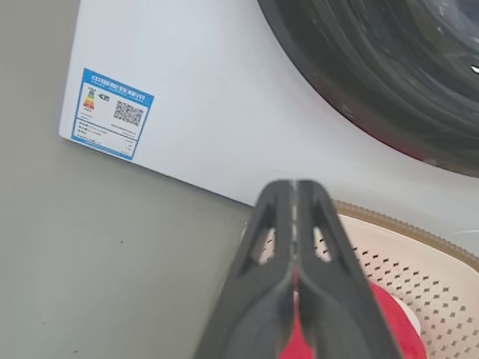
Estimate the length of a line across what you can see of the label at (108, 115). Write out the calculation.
Physical span ≈ 6.5 cm
Edges: (77, 104), (142, 127)
Span in the image = √((142 - 77)² + (127 - 104)²) = 69 px
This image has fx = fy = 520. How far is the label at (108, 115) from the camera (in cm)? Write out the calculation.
Distance = focal length × physical span / span in the image = 520 × 6.5 / 69 = 49.0 cm
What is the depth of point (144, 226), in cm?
54.1
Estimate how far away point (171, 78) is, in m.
0.465
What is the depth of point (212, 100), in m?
0.480
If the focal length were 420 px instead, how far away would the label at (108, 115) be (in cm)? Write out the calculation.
Distance = focal length × physical span / span in the image = 420 × 6.5 / 69 = 39.6 cm
